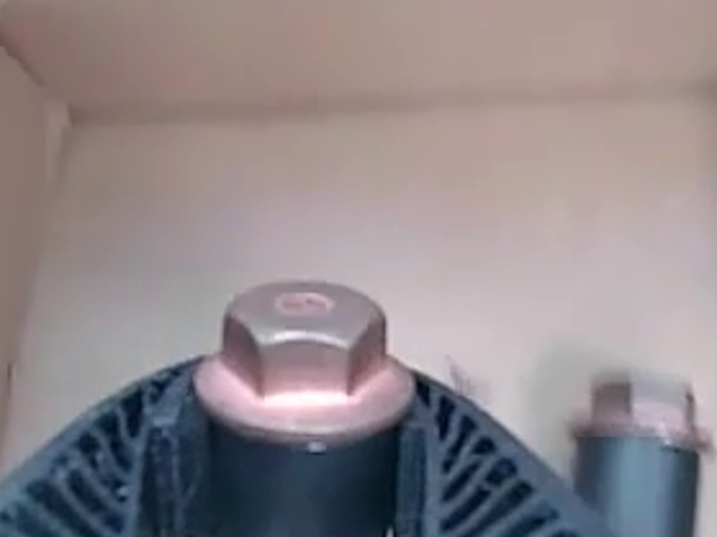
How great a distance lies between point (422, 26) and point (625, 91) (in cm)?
4.0

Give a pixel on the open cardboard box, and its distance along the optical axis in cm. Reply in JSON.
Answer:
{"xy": [379, 235], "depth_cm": 20.8}

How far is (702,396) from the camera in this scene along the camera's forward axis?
0.188m

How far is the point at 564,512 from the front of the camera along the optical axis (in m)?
0.106

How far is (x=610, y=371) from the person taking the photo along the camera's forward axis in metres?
0.192

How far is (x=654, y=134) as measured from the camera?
0.205 m

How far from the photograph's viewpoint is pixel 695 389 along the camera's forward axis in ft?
0.619

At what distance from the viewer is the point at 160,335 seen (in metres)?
0.209

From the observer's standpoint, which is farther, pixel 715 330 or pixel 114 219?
pixel 114 219

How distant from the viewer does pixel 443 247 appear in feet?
0.671

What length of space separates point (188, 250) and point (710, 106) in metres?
0.096

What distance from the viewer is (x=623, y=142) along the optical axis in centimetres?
20.5

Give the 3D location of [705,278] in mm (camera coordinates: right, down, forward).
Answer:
(57, 2, 195)

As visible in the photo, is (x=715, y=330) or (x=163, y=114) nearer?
(x=715, y=330)

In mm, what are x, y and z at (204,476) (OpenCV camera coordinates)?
(-16, 22, 123)

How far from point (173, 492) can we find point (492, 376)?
87mm

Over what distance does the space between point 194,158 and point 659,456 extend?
0.326 ft
